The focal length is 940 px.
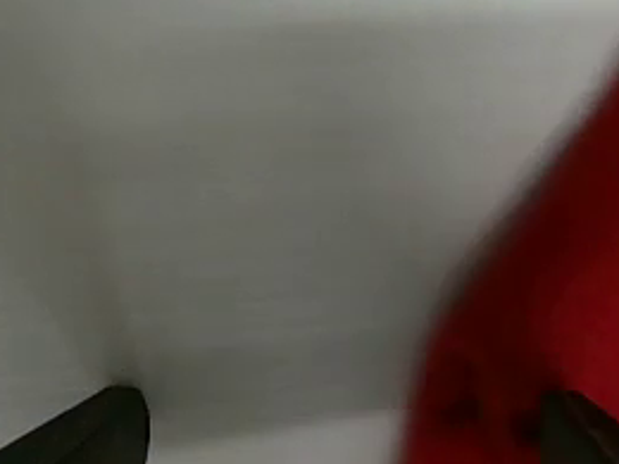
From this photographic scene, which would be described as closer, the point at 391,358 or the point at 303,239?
the point at 303,239

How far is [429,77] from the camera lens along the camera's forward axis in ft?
0.390

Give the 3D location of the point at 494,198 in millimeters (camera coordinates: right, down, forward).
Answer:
(27, -5, 134)

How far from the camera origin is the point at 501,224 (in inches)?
5.44

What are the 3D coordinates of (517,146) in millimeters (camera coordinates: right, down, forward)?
(29, -12, 128)

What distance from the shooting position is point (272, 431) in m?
0.163

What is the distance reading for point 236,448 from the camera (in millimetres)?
165

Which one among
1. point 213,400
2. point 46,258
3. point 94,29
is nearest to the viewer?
point 94,29

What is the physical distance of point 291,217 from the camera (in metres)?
0.131

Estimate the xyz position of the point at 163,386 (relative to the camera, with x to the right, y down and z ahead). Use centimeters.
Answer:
(-2.3, 2.5, 15.0)

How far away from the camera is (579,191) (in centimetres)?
13.5

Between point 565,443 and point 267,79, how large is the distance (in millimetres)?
62

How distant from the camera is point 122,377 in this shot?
147 mm

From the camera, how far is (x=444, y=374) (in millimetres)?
157

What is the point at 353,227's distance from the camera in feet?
0.439

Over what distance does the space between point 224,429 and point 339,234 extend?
47 mm

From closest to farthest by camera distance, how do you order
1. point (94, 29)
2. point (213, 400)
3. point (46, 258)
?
point (94, 29)
point (46, 258)
point (213, 400)

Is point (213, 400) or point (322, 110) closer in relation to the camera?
point (322, 110)

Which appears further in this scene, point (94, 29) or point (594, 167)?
point (594, 167)

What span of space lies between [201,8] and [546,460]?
0.273ft

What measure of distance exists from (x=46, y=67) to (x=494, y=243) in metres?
0.069

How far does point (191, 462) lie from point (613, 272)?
0.080m
